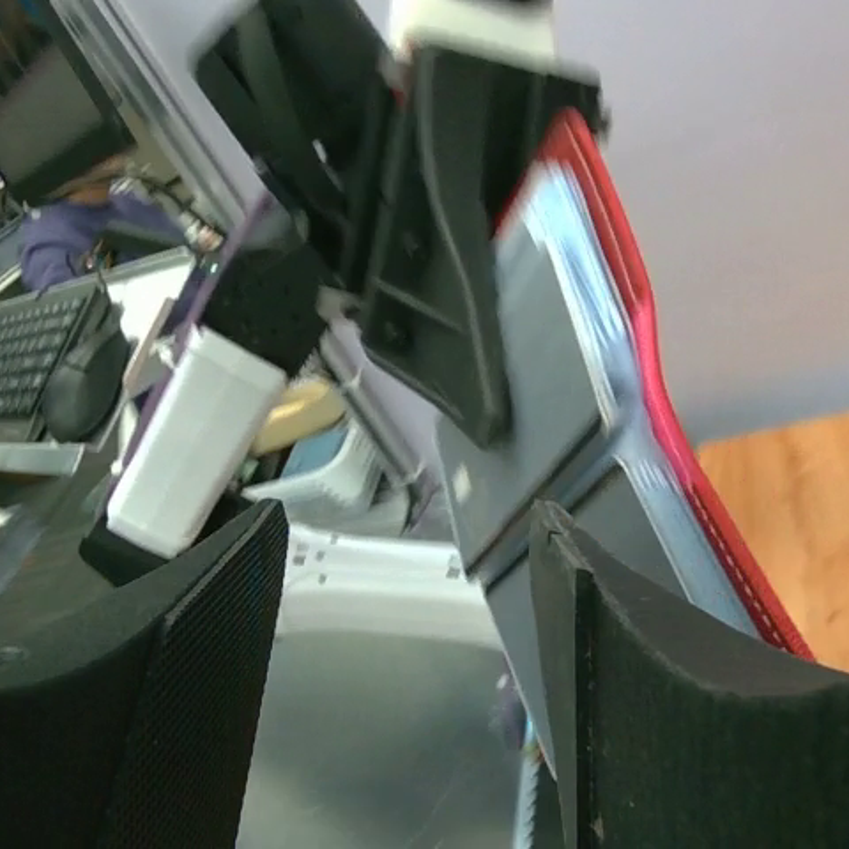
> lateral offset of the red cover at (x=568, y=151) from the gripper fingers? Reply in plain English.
Laterally, the red cover at (x=568, y=151) lies away from the gripper tips by 0.038 metres right.
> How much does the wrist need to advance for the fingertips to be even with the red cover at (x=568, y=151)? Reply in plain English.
Moving straight along its axis, the tool tip reaches the level of the red cover at (x=568, y=151) after 0.094 metres.
